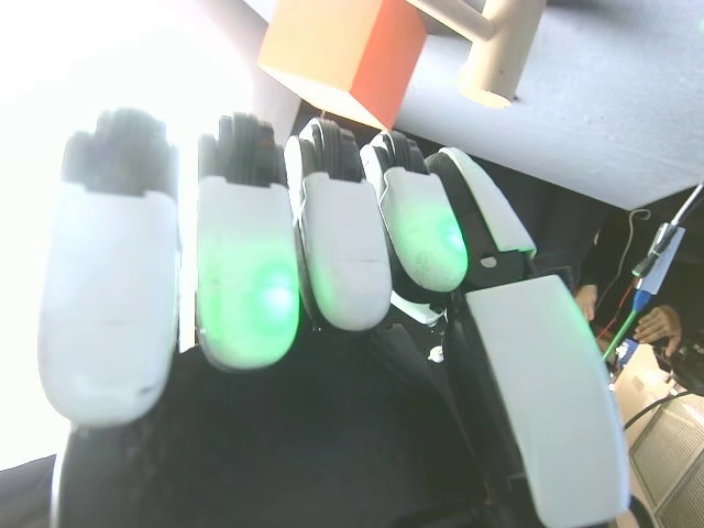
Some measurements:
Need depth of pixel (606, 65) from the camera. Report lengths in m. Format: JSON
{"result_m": 0.261}
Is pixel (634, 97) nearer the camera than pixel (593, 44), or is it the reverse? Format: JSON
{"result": "pixel (593, 44)"}
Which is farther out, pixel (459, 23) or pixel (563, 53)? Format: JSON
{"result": "pixel (563, 53)"}
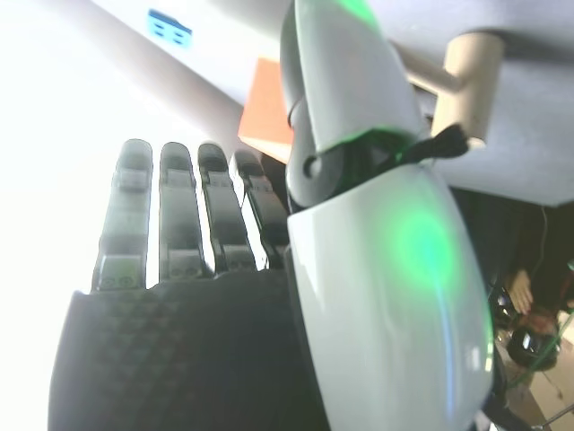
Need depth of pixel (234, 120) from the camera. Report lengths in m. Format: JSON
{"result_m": 0.552}
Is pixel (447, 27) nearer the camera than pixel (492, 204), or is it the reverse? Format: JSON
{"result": "pixel (447, 27)"}
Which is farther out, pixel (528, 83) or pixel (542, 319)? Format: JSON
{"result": "pixel (542, 319)"}
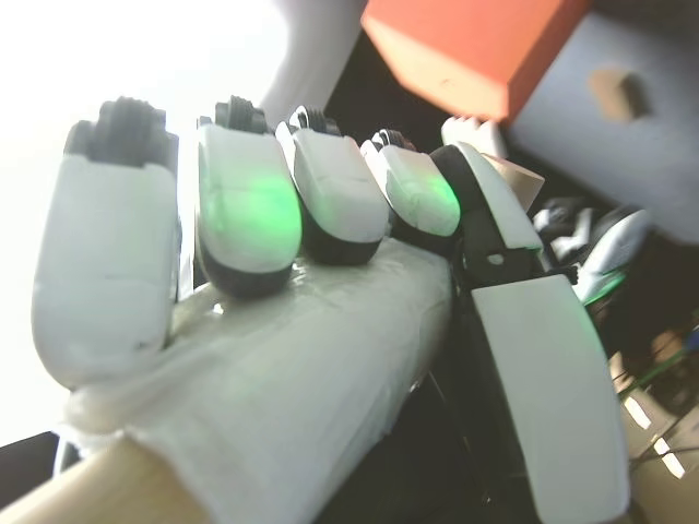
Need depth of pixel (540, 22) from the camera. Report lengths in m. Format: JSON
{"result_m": 0.175}
